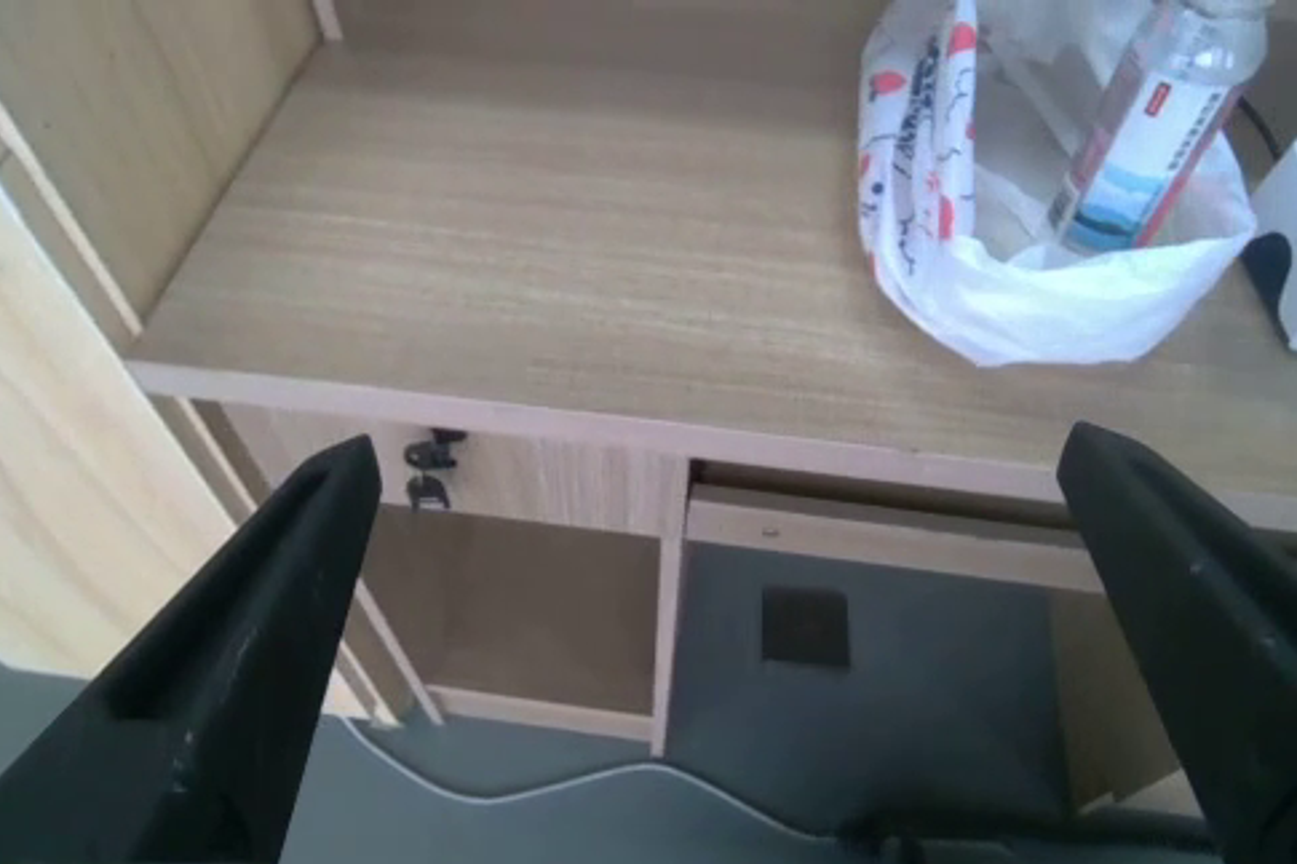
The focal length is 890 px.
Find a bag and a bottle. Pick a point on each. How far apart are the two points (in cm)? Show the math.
Bag: at (964, 266), depth ≈ 43.3 cm
Bottle: at (1196, 89), depth ≈ 39.8 cm
Difference in the image plane ≈ 11.7 cm
Depth difference = 43.3 − 39.8 = 3.5 cm
Distance = √(difference in the image plane² + depth difference²) = √(11.7² + 3.5²) = 12.2 cm
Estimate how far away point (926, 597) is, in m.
1.207
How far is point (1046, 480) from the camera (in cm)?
46.0
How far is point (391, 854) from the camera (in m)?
1.028
